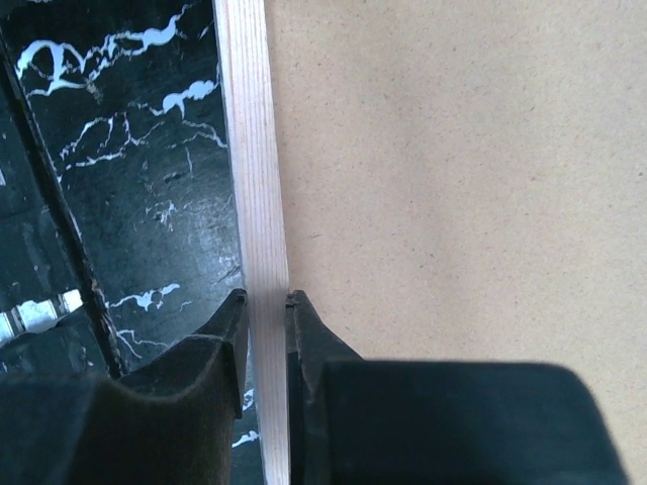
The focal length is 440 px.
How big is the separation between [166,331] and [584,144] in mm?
242

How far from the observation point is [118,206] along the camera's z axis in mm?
231

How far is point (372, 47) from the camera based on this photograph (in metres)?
0.220

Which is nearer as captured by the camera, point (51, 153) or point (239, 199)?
point (239, 199)

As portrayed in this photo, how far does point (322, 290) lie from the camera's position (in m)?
0.236

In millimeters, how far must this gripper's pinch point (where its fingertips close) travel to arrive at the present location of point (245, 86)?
72

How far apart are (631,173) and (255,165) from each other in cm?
19.7

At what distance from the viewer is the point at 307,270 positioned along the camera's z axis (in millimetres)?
235

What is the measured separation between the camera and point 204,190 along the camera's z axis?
231 mm

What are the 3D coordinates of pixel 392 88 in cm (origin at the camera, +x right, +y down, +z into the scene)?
(3.4, -7.7, 22.3)

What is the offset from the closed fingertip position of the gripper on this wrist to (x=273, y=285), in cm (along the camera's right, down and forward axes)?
(0.1, -0.3, 1.2)

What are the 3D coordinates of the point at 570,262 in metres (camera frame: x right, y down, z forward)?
(0.129, 0.010, 0.238)

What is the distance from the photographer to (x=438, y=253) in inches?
9.30

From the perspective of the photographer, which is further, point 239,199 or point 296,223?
point 296,223

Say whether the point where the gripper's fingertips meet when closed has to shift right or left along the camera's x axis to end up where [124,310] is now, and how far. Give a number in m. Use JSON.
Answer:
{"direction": "left", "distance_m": 0.093}

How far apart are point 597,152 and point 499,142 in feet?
0.162

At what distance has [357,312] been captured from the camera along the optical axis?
23.8cm

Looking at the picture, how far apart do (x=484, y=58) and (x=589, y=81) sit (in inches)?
2.09

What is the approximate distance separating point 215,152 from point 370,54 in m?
0.092

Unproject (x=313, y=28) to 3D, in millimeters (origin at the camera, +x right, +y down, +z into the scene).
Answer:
(-5, -105, 216)

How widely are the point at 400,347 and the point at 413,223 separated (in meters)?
0.067

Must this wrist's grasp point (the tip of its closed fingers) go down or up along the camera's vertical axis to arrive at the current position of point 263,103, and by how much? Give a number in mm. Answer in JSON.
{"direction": "up", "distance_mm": 67}

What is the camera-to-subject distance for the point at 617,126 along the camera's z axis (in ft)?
0.752

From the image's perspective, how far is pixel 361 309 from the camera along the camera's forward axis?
238 millimetres

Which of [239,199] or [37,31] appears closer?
[239,199]
